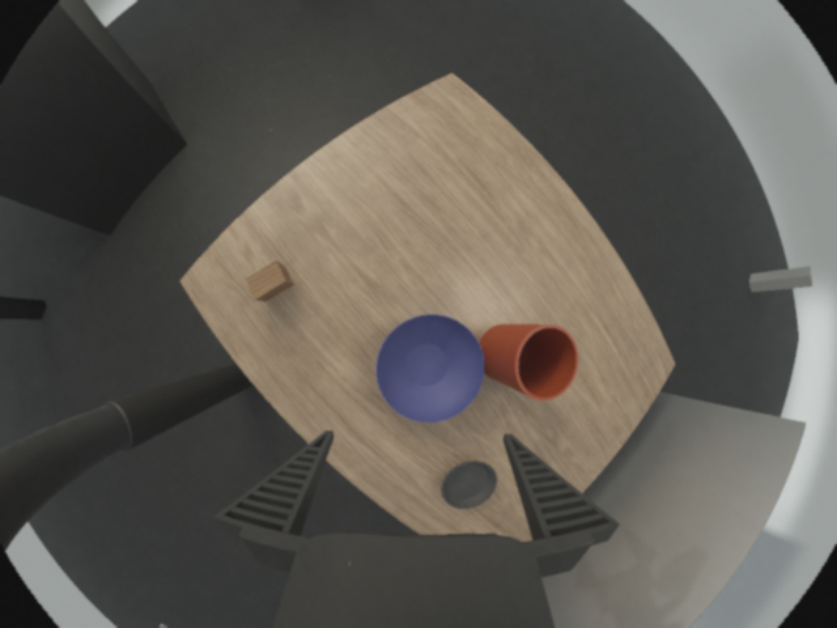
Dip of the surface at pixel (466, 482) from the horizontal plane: 0°
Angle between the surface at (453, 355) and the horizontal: 29°
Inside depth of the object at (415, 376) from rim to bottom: 4cm
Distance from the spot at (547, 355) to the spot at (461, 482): 21cm
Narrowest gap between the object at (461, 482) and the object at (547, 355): 11cm
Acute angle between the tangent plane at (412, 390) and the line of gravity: 60°
